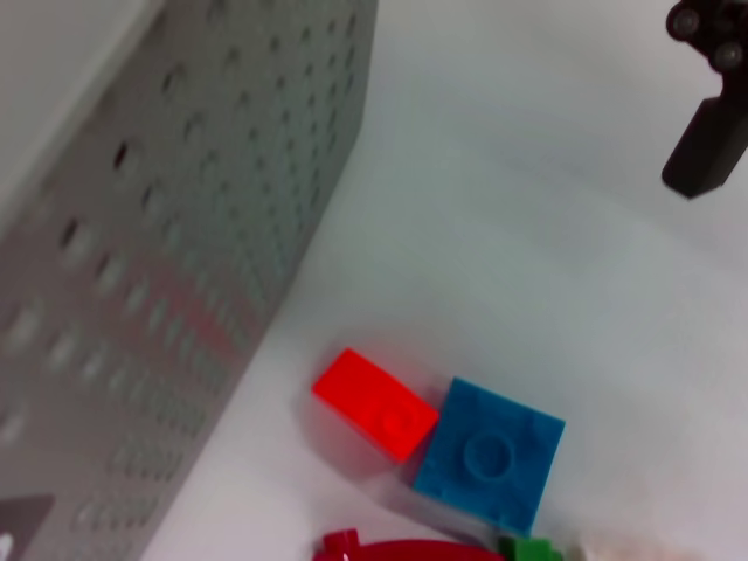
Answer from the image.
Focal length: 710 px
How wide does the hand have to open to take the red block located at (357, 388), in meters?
0.015m
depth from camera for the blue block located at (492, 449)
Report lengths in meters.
0.189m
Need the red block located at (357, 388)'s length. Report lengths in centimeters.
3.2cm
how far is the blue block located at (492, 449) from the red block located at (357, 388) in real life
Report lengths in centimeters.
3.9cm
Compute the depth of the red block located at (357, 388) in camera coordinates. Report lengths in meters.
0.188m
